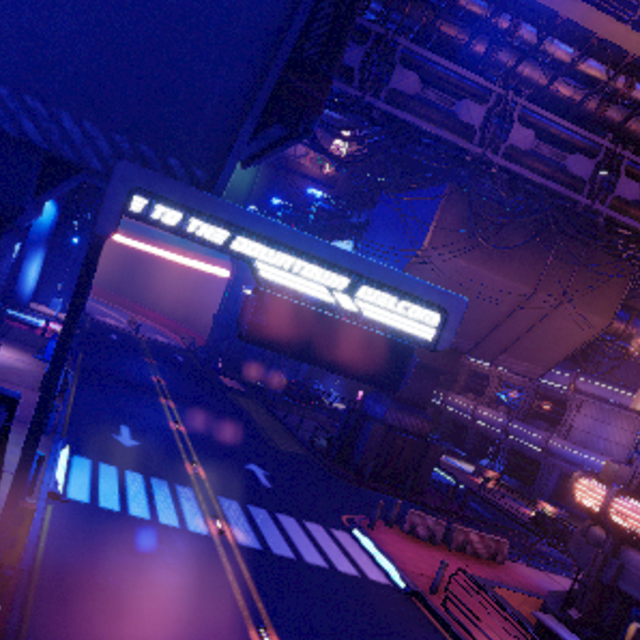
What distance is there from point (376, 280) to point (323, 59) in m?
3.31

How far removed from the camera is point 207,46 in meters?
9.11

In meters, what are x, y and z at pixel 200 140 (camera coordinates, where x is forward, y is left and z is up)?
(10.09, 1.76, 2.52)

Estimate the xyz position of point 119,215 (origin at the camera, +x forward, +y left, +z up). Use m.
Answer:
(8.77, 2.61, 1.30)

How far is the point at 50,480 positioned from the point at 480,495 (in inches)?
1198

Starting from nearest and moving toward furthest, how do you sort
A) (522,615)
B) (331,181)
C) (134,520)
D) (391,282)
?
1. (391,282)
2. (134,520)
3. (522,615)
4. (331,181)

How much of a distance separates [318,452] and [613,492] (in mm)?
18427

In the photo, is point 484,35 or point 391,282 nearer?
point 391,282

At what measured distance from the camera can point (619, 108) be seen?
28567 mm

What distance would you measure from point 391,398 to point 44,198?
25.3 metres

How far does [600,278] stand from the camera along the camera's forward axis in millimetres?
33039

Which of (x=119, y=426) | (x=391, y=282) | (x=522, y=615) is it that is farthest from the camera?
(x=119, y=426)

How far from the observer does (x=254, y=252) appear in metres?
9.40

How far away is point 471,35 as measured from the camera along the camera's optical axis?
26.1 metres

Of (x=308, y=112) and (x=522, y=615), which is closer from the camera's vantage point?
(x=308, y=112)

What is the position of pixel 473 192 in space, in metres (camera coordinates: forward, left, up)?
(27.66, -5.63, 4.65)

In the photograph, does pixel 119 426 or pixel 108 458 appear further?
pixel 119 426

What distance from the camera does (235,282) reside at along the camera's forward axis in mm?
62945

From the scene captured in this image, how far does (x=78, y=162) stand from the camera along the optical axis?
10.4 meters

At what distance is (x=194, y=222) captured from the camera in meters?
9.12

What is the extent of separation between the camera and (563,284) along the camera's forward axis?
3252cm

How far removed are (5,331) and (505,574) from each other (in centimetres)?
2779

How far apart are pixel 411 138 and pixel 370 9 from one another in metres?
4.83
